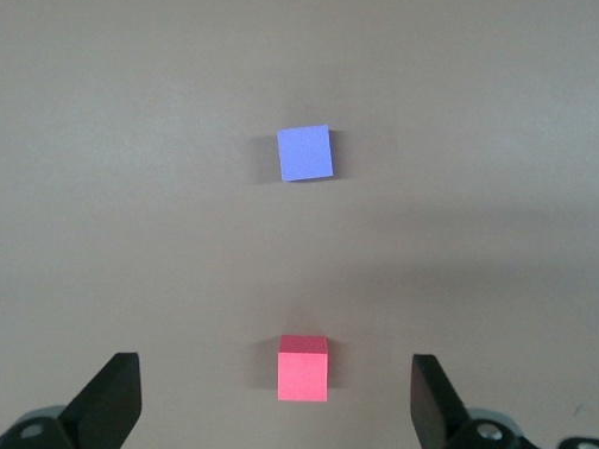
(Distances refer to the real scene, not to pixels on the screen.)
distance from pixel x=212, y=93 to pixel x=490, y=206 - 39.1 cm.
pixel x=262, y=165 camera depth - 59.9 cm.
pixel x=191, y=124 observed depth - 59.4 cm.
